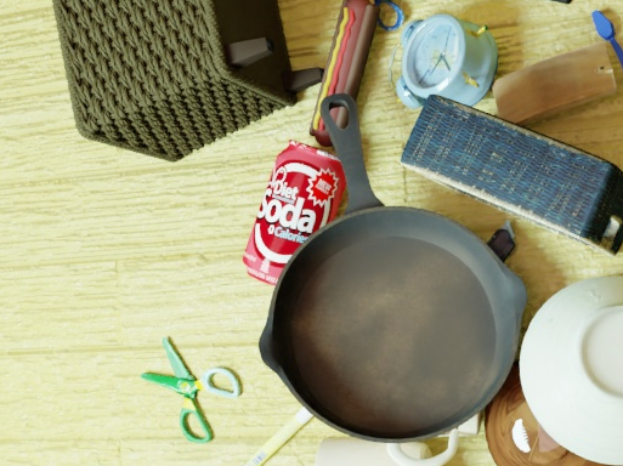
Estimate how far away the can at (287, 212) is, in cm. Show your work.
Edges: (321, 150), (273, 285)
Real span parallel to the image plane ~ 14.6 cm
Span in pixels = sqrt((321 - 273)**2 + (285 - 150)**2) = 143 px
Focal length ~ 1110 px
Distance = focal length * real span / span in pixels = 1110 * 14.6 / 143 = 113.3 cm
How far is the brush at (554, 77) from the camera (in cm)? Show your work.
Edges: (495, 106), (612, 66)
Real span parallel to the image plane ~ 11.7 cm
Span in pixels = sqrt((612 - 495)**2 + (106 - 66)**2) = 124 px
Distance = focal length * real span / span in pixels = 1110 * 11.7 / 124 = 104.7 cm
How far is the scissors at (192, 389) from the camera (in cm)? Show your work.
Edges: (162, 341), (242, 389)
Real span parallel to the image plane ~ 10.1 cm
Span in pixels = sqrt((242 - 162)**2 + (389 - 341)**2) = 93 px
Distance = focal length * real span / span in pixels = 1110 * 10.1 / 93 = 120.5 cm
